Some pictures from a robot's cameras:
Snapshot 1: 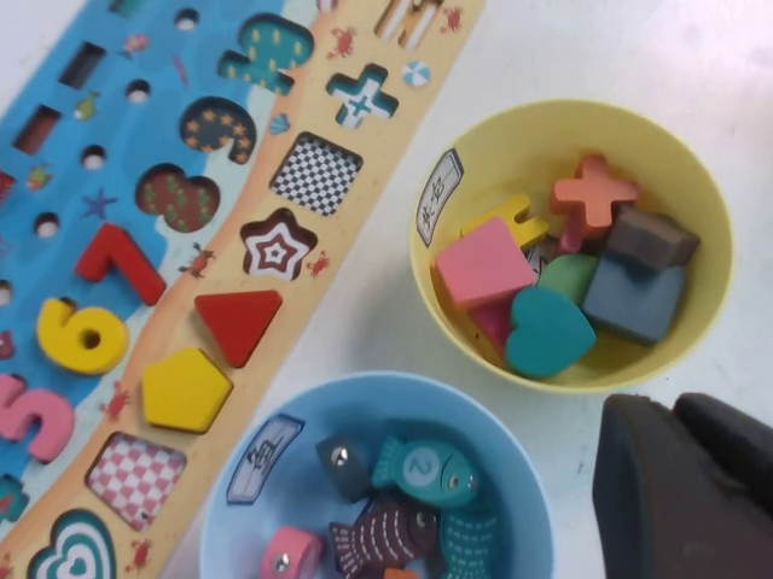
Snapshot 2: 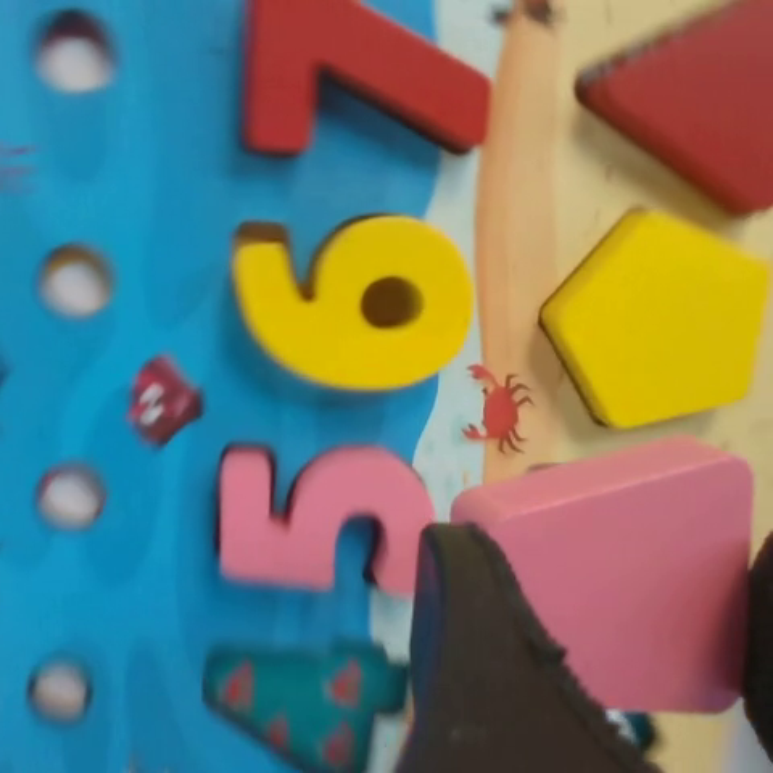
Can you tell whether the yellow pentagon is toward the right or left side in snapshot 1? left
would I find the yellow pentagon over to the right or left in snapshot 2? right
